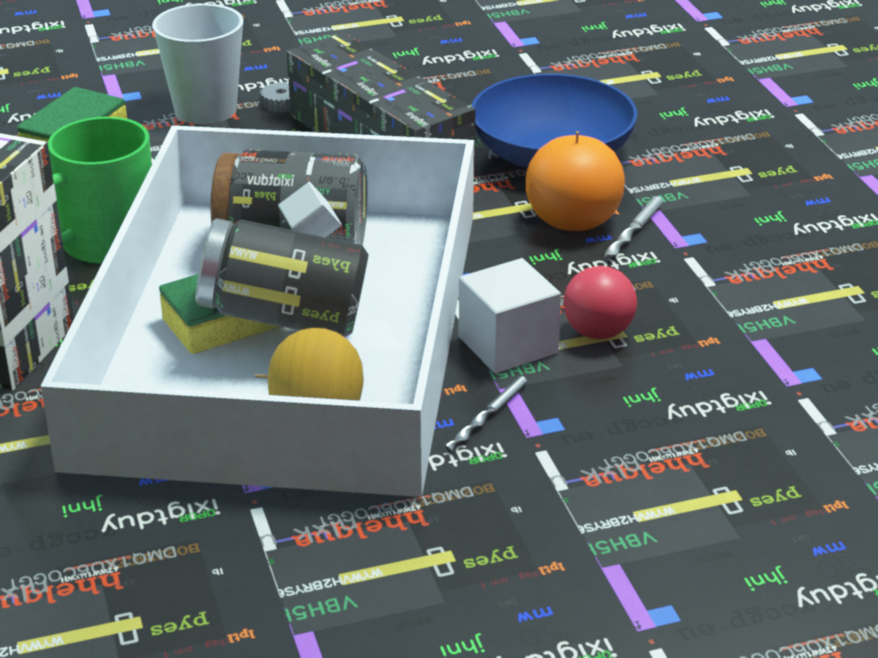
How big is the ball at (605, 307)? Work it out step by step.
Actual span ~ 5.6 cm
Endpoints: (574, 277), (626, 328)
Span in the image = sqrt((626 - 574)**2 + (328 - 277)**2) = 73 px
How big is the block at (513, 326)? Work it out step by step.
Actual span ~ 7.8 cm
Endpoints: (495, 266), (524, 363)
Span in the image = sqrt((524 - 495)**2 + (363 - 266)**2) = 101 px
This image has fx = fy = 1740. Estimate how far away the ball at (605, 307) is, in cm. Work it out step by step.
Depth = focal length * actual span / span in the image = 1740 * 5.6 / 73 = 133.5 cm
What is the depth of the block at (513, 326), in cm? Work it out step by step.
Depth = focal length * actual span / span in the image = 1740 * 7.8 / 101 = 134.4 cm
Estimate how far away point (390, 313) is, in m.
1.384
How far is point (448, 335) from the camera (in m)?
1.334
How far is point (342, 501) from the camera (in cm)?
119.8
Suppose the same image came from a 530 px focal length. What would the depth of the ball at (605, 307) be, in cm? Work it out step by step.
Depth = focal length * actual span / span in the image = 530 * 5.6 / 73 = 40.7 cm
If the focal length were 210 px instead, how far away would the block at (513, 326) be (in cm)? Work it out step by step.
Depth = focal length * actual span / span in the image = 210 * 7.8 / 101 = 16.2 cm
